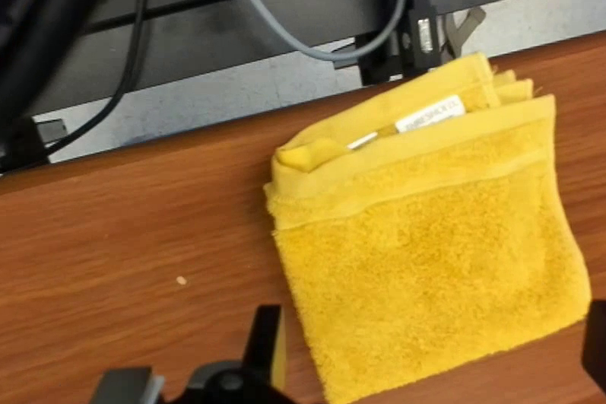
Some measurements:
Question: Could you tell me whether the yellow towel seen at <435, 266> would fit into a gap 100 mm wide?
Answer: no

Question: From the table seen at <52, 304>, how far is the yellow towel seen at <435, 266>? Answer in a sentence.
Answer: My estimate is 225 mm.

